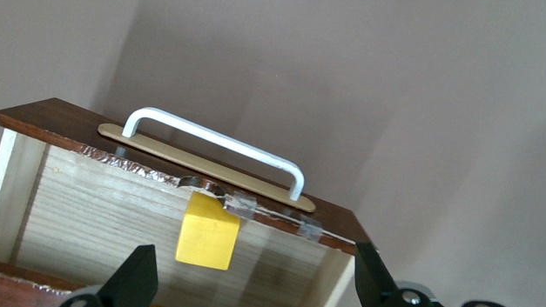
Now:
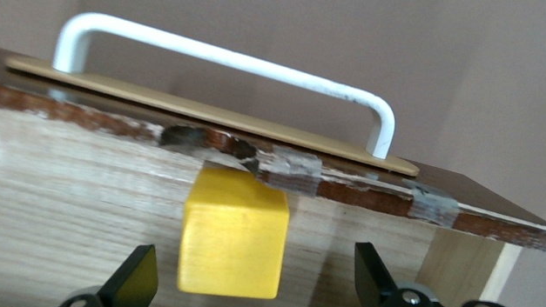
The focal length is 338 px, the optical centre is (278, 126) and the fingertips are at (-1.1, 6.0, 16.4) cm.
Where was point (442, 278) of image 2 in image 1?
[326, 271]
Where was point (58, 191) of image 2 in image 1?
[105, 195]
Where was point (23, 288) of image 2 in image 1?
[74, 250]
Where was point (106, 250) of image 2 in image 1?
[128, 233]
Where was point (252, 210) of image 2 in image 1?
[220, 221]
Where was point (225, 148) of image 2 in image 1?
[209, 188]
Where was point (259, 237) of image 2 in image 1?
[221, 236]
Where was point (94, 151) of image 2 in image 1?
[130, 174]
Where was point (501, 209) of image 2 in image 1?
[348, 234]
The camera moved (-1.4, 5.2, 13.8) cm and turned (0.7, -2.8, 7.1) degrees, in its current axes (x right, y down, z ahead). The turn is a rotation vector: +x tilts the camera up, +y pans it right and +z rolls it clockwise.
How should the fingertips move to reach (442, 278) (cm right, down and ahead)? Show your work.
In image 1: (326, 271)
Lens distortion: small
Without the rotation = (326, 271) rotated by (-0.7, 2.8, -7.1) degrees = (361, 269)
Disparity in x = 361 - 442 = -81 px
Pixels from centre = 361 - 278 = 83 px
Depth = (focal length × move right - pixels from centre × move ahead) / disparity = (338 × (-1.4) - 83 × 13.8) / (-81) = (-473.2 - 1145.4) / (-81) = -1618.6 / (-81) = 20.0 cm
Right of the camera ≈ 9.9 cm
Down from the camera ≈ 9.1 cm
Offset = (right, down, depth) - fingertips = (9.9, 9.1, 20.0) - (-1.1, 6.0, 16.4) = (11.0, 3.1, 3.6) cm
Between the fingers? no
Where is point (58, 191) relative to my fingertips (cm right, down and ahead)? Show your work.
In image 1: (105, 195)
Lens distortion: small
Without the rotation = (105, 195) rotated by (-0.7, 2.8, -7.1) degrees = (135, 217)
Disparity in x = 135 - 58 = 77 px
Pixels from centre = 135 - 278 = -143 px
Depth = (focal length × move right - pixels from centre × move ahead) / disparity = (338 × (-1.4) - (-143) × 13.8) / 77 = (-473.2 - (-1973.4)) / 77 = 1500.2 / 77 = 19.5 cm
Right of the camera = (x - centre x) × depth / focal length = (58 - 278) × 19.5 / 338 = -12.7 cm
Down from the camera = (y - centre y) × depth / focal length = (191 - 126) × 19.5 / 338 = 3.8 cm
Offset = (right, down, depth) - fingertips = (-12.7, 3.8, 19.5) - (-1.1, 6.0, 16.4) = (-11.6, -2.2, 3.1) cm
Between the fingers? no
